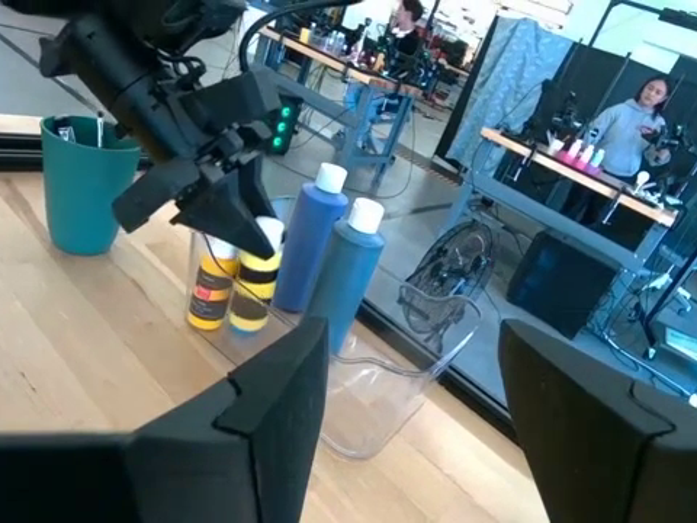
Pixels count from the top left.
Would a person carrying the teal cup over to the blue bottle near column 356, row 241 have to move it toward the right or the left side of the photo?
right
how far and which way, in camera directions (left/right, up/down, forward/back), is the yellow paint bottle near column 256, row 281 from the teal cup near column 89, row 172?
16.4 centimetres to the right, then 9.9 centimetres down, then 3.6 centimetres back
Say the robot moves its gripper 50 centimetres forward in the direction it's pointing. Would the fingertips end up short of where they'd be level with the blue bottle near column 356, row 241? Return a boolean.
false
